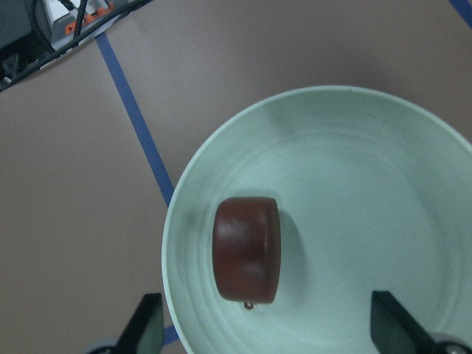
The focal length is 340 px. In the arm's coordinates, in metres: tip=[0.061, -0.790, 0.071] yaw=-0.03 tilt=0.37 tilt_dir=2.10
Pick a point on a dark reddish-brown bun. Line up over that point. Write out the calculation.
Dark reddish-brown bun: at (247, 249)
Where the gripper would land: (271, 292)
Offset right in the image ~ -0.012 m
Offset up in the image ~ 0.024 m
Image right, in the arm's axes = (cos(yaw), sin(yaw)) = (cos(-0.03), sin(-0.03)) = (1.000, -0.030)
Image up, in the arm's axes = (-sin(yaw), cos(yaw)) = (0.030, 1.000)
Move = offset right * image right + offset up * image up = -0.012 * (1.000, -0.030) + 0.024 * (0.030, 1.000) = (-0.011, 0.024) m
Target = tip + move = (0.061, -0.790) + (-0.011, 0.024) = (0.050, -0.766) m
Distance to move = sqrt((-0.011)**2 + 0.024**2) = 0.026 m
Already lined up (within 0.02 m)? 0.026 >= 0.02, so no
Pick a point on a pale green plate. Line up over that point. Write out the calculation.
Pale green plate: at (354, 191)
Where the gripper would land: (271, 292)
Offset right in the image ~ 0.052 m
Offset up in the image ~ 0.059 m
Image right, in the arm's axes = (cos(yaw), sin(yaw)) = (cos(-0.03), sin(-0.03)) = (1.000, -0.030)
Image up, in the arm's axes = (-sin(yaw), cos(yaw)) = (0.030, 1.000)
Move = offset right * image right + offset up * image up = 0.052 * (1.000, -0.030) + 0.059 * (0.030, 1.000) = (0.054, 0.057) m
Target = tip + move = (0.061, -0.790) + (0.054, 0.057) = (0.115, -0.733) m
Distance to move = sqrt(0.054**2 + 0.057**2) = 0.079 m
Already lined up (within 0.02 m)? 0.079 >= 0.02, so no
